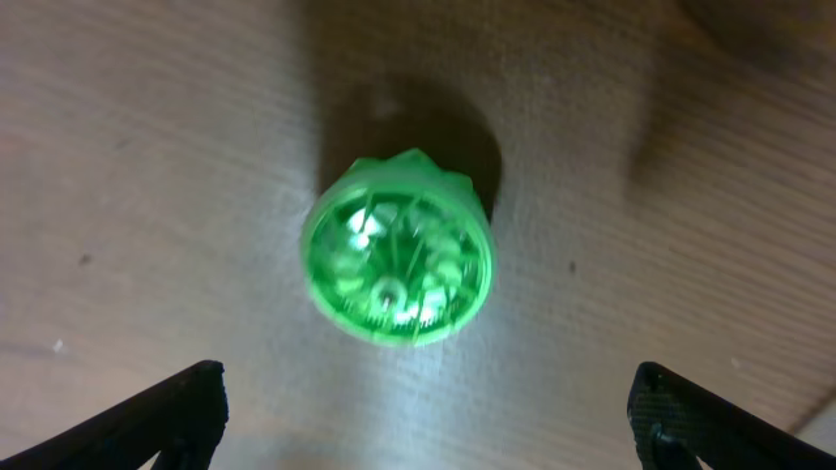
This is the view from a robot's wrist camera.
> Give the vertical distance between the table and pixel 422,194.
2.5 cm
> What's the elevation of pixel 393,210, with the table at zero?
2.5 cm
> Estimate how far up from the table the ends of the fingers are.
4.9 cm
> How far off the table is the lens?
11.8 cm
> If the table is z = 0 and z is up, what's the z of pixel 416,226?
2.5 cm
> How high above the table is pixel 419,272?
2.6 cm
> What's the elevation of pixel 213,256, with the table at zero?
0.0 cm
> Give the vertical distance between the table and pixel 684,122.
0.0 cm
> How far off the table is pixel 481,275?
2.7 cm
